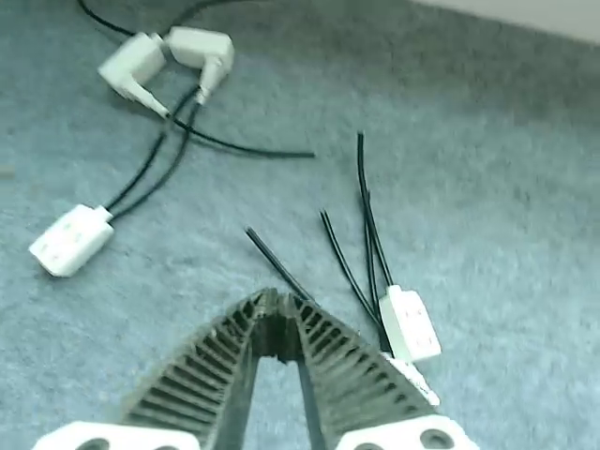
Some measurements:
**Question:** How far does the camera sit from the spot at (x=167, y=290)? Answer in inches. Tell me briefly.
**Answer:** Close to 12.8 inches.

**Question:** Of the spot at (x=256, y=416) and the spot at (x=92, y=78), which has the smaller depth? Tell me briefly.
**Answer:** Looks like the spot at (x=256, y=416).

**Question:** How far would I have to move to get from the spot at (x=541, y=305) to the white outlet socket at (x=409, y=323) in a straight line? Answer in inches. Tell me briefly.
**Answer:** Best guess: 4.9 inches.

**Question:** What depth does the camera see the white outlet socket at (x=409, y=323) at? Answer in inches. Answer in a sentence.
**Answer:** I'd estimate 12.1 inches.

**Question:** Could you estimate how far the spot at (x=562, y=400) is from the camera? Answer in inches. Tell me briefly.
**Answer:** Roughly 13.0 inches from the viewpoint.

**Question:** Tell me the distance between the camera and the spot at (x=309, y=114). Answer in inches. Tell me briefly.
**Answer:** Approximately 14.9 inches.

